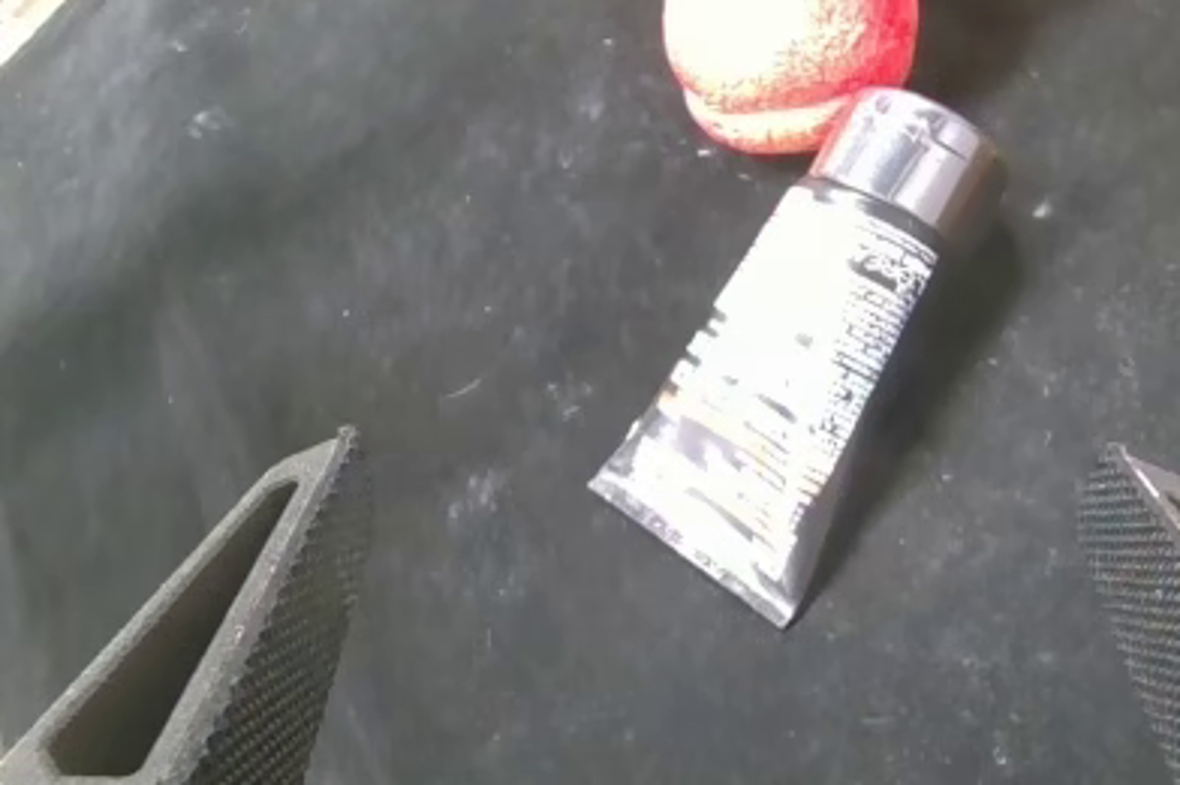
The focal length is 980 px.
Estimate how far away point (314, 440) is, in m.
0.36
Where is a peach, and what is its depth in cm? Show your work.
Location: (793, 40)
Edge pixels: (669, 63), (913, 63)
Span in the image = 913 - 669 = 244 px
Actual span: about 6.8 cm
Distance from the camera = focal length * actual span / span in the image = 980 * 6.8 / 244 = 27.3 cm
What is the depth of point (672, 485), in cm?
27.2
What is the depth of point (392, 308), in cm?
36.8
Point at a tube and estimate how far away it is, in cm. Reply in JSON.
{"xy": [796, 392], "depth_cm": 24.5}
